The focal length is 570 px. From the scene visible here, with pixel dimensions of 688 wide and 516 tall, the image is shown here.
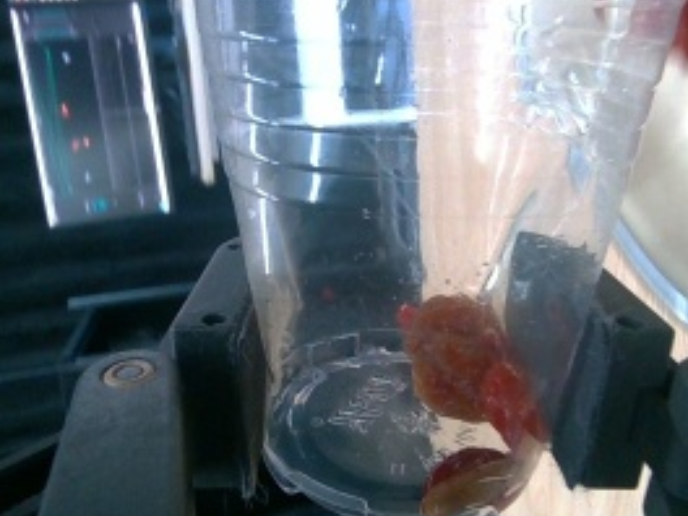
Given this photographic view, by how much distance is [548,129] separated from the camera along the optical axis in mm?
65

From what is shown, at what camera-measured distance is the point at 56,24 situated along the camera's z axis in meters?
1.778

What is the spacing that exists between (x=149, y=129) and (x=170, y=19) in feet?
1.192

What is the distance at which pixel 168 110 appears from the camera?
1908mm

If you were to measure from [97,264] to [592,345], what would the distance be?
2.134m

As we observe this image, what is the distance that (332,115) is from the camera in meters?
0.065

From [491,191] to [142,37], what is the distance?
2.016m

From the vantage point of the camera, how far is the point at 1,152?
1878 mm

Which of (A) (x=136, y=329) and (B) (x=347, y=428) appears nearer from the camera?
(B) (x=347, y=428)

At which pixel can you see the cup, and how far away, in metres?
[366, 207], 0.070 metres

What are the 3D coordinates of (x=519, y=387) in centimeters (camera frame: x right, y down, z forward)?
(2.5, 1.8, 7.9)

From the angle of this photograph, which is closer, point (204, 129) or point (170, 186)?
point (204, 129)

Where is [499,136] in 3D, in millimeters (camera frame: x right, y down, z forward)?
(18, -14, 65)

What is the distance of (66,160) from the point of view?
6.109 ft

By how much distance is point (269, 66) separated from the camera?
0.210ft

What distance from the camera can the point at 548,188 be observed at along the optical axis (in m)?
0.068

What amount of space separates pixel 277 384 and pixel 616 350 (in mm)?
48

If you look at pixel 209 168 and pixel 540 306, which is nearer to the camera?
pixel 540 306
